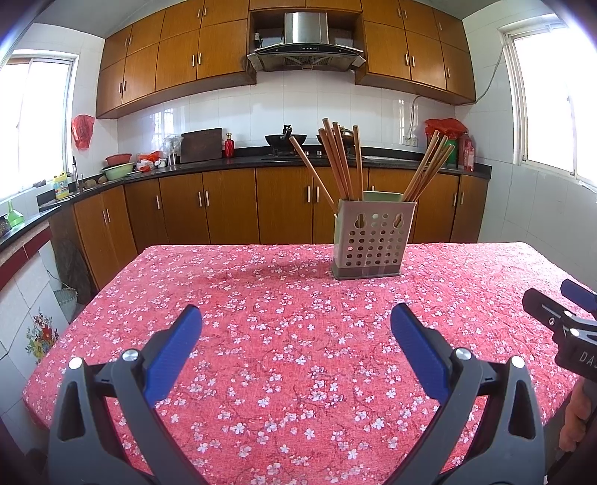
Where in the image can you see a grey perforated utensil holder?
(373, 238)

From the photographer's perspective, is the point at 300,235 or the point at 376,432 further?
the point at 300,235

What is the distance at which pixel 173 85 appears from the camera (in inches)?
50.24

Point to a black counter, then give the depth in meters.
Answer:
(238,162), 1.431 meters

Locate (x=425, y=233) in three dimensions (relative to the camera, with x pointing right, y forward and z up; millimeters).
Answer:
(982, 1563, 78)

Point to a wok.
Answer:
(285, 140)

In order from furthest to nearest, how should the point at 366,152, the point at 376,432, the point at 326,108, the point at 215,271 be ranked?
the point at 366,152 → the point at 326,108 → the point at 215,271 → the point at 376,432

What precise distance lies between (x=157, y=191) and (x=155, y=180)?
0.293 ft

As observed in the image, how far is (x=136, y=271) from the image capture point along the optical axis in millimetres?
384

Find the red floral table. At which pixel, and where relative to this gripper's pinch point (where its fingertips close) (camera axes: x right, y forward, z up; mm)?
(283, 354), offset (-15, 108, -90)

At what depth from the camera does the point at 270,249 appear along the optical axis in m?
0.489

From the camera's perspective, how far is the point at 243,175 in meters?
1.396

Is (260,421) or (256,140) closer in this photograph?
(260,421)

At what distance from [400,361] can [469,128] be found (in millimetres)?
2296

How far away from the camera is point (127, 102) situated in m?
1.283

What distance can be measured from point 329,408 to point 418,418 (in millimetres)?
89

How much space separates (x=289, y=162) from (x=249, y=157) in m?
0.477

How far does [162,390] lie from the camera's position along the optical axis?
0.061m

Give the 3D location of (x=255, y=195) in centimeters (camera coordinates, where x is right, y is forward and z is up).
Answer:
(-27.1, 145.2, 31.3)

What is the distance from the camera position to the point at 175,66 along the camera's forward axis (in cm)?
120.0

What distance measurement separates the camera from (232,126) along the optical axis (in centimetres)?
175.6
